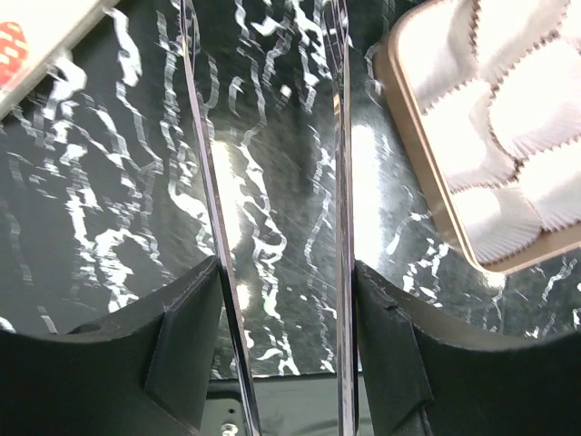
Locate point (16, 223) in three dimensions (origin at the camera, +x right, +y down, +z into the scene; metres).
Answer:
(-0.242, 0.002, 0.308)

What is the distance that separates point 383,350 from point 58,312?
341 mm

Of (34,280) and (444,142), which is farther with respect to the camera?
(34,280)

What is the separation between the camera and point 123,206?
0.301 meters

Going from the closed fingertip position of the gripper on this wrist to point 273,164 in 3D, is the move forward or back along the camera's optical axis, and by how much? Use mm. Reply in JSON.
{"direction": "forward", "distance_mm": 139}

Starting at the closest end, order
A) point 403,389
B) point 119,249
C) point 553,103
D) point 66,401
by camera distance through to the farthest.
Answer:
point 66,401 < point 403,389 < point 553,103 < point 119,249

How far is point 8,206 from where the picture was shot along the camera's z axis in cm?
30.4

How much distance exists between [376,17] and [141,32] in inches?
6.94

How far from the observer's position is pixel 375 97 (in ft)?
0.894

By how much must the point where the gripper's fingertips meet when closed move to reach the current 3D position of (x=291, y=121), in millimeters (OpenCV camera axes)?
(2, -98, 130)

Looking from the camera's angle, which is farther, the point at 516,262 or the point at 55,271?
the point at 55,271

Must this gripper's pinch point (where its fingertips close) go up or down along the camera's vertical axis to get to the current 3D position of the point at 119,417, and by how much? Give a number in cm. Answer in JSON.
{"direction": "down", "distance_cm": 1.7}

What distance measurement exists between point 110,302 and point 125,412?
0.297 metres

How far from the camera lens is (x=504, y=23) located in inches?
9.08

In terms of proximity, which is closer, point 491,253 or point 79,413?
point 79,413

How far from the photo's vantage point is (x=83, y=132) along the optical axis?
0.937 feet

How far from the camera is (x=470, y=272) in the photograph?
1.010 feet

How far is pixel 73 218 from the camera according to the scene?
305 millimetres

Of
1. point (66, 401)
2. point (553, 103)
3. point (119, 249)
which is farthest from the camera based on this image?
point (119, 249)

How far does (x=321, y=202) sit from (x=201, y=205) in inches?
3.97

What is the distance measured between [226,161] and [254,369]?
0.199 m

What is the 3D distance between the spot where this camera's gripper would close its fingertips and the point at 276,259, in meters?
0.162

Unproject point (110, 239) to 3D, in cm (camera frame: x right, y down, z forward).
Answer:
(-16.0, 1.6, 30.9)

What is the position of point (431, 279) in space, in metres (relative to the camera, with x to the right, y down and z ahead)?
(0.123, 0.051, 0.311)

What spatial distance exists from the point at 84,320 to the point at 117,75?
0.223 metres

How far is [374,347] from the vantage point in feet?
0.355

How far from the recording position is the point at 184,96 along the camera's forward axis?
0.277 meters
